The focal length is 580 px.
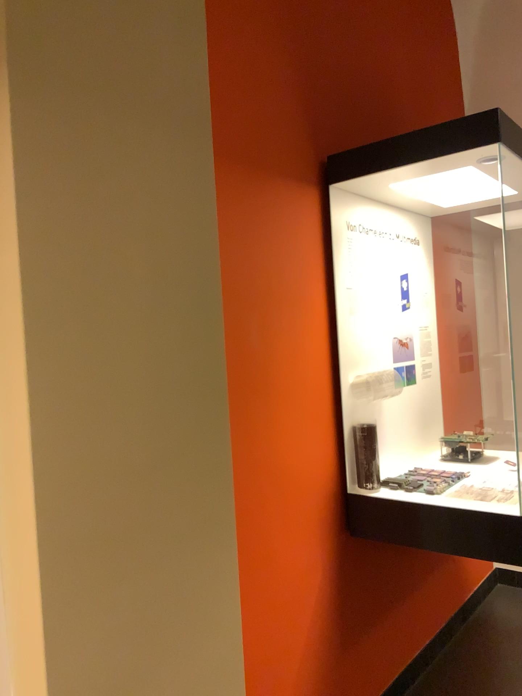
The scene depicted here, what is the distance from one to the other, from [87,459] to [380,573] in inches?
61.3

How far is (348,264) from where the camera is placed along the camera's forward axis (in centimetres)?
214

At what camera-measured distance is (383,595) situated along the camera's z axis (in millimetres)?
2277

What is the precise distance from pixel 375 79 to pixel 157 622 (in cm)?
220

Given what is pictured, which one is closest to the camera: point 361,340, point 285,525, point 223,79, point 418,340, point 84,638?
point 84,638

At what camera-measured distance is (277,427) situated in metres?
1.80

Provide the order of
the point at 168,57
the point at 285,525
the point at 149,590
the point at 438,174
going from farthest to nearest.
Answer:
1. the point at 438,174
2. the point at 285,525
3. the point at 168,57
4. the point at 149,590

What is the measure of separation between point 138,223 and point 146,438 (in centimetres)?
46

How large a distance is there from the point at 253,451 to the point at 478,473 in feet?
3.04

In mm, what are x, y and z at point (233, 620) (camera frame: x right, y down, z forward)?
(-64, 687, 1432)

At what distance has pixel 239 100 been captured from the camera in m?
1.73

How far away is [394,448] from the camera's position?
2.37 meters

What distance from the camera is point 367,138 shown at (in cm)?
238

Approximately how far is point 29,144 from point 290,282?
100cm

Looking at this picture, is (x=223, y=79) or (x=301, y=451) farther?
(x=301, y=451)

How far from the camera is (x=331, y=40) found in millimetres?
2168

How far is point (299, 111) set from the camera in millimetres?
1985

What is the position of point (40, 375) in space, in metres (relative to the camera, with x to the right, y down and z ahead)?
(-0.39, 0.06, 1.05)

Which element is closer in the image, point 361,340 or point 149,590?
point 149,590

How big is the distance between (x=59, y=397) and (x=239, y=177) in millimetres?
924

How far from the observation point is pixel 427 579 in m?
2.64

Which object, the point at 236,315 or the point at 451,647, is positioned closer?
the point at 236,315

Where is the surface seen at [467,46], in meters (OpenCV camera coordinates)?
(1.15, -1.63, 3.23)
